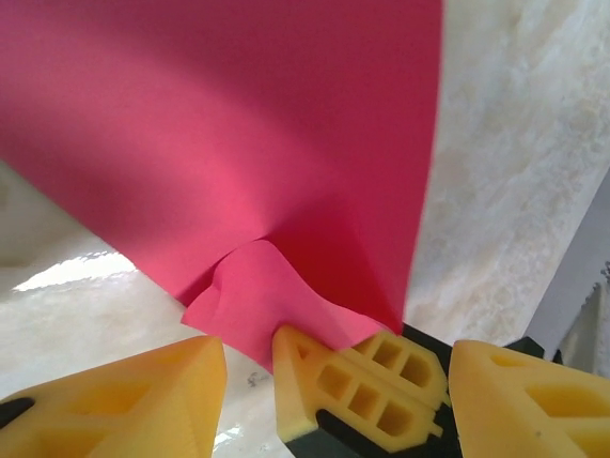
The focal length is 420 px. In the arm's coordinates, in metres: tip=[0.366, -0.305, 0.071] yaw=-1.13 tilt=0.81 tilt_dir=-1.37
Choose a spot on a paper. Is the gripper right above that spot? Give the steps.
Paper: at (217, 98)
Spot straight below the gripper: (211, 247)
Offset right in the image ≈ 0.010 m
Offset up in the image ≈ 0.043 m
Image right, in the arm's axes = (cos(yaw), sin(yaw)) = (cos(-1.13), sin(-1.13)) = (0.427, -0.904)
Image up, in the arm's axes = (-sin(yaw), cos(yaw)) = (0.904, 0.427)
Move = offset right × image right + offset up × image up = 0.010 × (0.427, -0.904) + 0.043 × (0.904, 0.427) = (0.043, 0.009) m
Goal = tip + move = (0.366, -0.305) + (0.043, 0.009) = (0.409, -0.296) m
Length of the move = √(0.043² + 0.009²) = 0.044 m
Lined up (within 0.02 m)? 0.044 ≥ 0.02, so no
